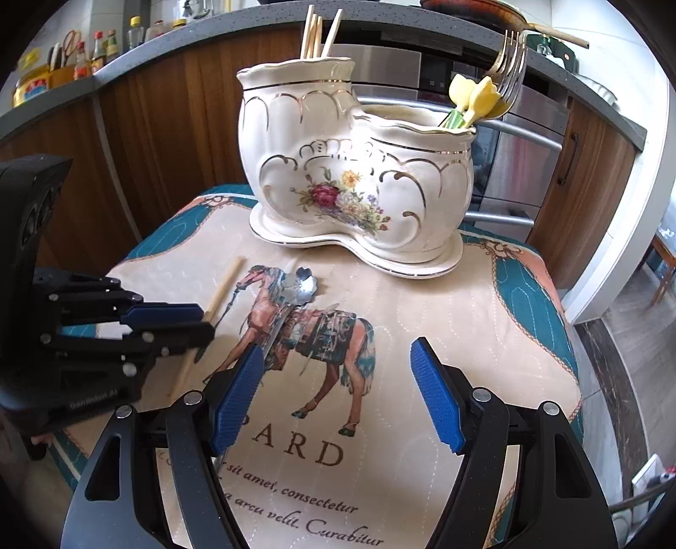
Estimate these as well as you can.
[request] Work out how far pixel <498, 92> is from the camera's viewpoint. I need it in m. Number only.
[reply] 0.104
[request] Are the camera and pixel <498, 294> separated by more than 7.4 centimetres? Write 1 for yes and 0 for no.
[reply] 1
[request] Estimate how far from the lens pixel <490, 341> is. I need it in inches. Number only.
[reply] 6.0
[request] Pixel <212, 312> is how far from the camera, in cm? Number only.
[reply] 17.3
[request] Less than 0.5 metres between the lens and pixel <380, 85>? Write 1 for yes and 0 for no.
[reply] 1
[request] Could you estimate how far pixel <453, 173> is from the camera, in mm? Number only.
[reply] 129
